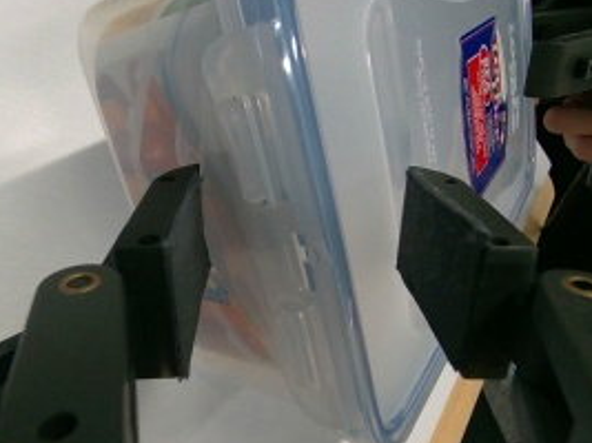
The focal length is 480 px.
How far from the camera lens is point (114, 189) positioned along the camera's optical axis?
157mm

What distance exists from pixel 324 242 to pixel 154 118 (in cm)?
5.9

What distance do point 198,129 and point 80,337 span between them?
0.188 feet

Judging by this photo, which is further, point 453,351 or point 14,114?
point 14,114

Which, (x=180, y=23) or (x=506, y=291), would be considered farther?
(x=180, y=23)

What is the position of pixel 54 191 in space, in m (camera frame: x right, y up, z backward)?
(-0.075, 0.009, -0.144)

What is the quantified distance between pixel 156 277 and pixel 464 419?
0.732 ft

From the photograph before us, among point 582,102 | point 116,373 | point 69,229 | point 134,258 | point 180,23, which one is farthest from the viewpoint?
point 582,102

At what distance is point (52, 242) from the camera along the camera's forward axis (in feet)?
0.450

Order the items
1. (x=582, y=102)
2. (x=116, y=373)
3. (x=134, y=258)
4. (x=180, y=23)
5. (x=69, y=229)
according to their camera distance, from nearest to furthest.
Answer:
1. (x=116, y=373)
2. (x=134, y=258)
3. (x=180, y=23)
4. (x=69, y=229)
5. (x=582, y=102)

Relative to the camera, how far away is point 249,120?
9.3cm

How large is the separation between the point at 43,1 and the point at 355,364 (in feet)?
0.550

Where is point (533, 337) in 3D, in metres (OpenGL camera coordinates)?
(0.036, -0.018, -0.076)

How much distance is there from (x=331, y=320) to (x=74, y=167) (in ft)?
0.329

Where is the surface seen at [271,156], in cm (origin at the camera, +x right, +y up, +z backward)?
(-0.5, 1.3, -9.3)

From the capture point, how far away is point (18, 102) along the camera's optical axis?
148mm

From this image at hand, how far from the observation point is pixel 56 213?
0.464 feet

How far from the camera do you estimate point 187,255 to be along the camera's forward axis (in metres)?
0.091

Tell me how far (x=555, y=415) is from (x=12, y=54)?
0.177m

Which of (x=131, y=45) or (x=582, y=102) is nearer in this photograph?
(x=131, y=45)

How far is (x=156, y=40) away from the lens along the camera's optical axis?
0.359 ft

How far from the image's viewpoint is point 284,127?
8.9cm

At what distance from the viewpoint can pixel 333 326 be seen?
0.103 meters
